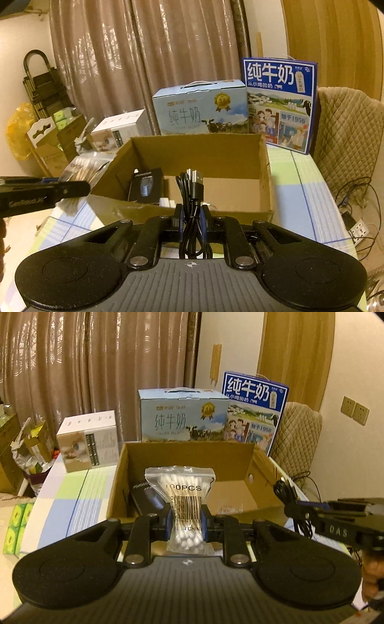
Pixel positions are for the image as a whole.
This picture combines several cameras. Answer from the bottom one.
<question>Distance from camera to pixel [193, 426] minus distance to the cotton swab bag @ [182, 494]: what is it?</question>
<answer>387 mm</answer>
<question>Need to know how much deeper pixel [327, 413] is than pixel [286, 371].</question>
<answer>124 mm</answer>
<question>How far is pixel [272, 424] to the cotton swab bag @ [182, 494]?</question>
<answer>541 mm</answer>
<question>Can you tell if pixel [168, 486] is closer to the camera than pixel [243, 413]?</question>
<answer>yes</answer>
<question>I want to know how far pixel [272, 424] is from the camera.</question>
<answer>568 mm</answer>
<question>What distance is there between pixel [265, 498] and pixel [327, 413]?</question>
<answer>761 mm</answer>
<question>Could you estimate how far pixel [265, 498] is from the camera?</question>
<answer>405 mm</answer>
